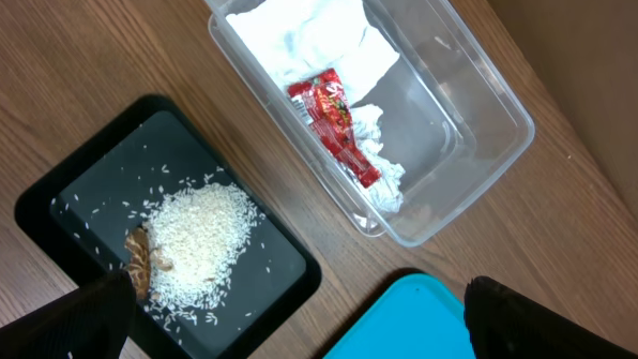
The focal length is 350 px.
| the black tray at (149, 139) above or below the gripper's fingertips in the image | Above |
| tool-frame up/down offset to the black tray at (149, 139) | Down 6.8 cm |
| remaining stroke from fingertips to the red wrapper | 30.1 cm |
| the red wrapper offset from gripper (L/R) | Right 1.7 cm |
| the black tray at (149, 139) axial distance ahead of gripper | 28.5 cm |
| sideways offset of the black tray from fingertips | Left 16.9 cm |
